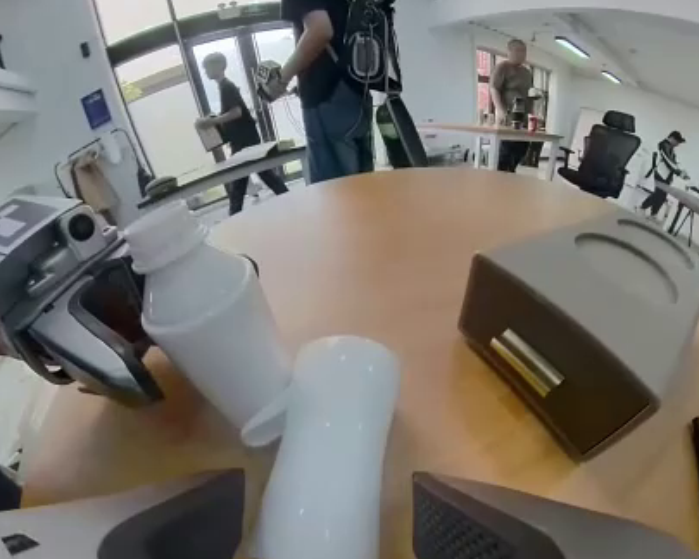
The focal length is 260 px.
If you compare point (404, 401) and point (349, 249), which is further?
point (349, 249)

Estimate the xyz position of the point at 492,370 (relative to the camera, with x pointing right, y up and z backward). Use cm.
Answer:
(11.2, -6.5, -17.9)

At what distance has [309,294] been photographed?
28.1 cm

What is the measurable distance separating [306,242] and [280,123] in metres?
5.23

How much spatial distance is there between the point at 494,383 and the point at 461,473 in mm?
74

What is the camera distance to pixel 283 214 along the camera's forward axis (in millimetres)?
529

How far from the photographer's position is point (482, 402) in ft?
0.51

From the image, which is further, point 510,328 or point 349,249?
point 349,249

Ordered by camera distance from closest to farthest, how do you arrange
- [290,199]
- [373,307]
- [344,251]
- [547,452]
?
1. [547,452]
2. [373,307]
3. [344,251]
4. [290,199]

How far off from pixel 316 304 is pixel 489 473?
20.9cm

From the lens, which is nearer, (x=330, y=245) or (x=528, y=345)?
(x=528, y=345)

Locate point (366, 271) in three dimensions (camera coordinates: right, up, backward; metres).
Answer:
(0.020, 0.009, -0.308)

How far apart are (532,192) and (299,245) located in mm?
554

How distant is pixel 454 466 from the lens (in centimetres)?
12.3

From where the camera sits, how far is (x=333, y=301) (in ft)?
0.88

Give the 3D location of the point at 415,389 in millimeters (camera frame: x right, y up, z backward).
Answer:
(48, -77, -172)

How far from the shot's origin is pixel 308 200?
1.924 ft

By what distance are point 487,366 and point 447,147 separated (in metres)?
6.51

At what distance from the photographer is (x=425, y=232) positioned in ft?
1.27

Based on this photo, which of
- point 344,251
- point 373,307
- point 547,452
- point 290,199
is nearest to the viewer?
point 547,452

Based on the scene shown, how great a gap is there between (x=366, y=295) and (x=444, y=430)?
0.15 m

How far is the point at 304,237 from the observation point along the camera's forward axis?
0.41m

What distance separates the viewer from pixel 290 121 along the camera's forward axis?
183.95 inches
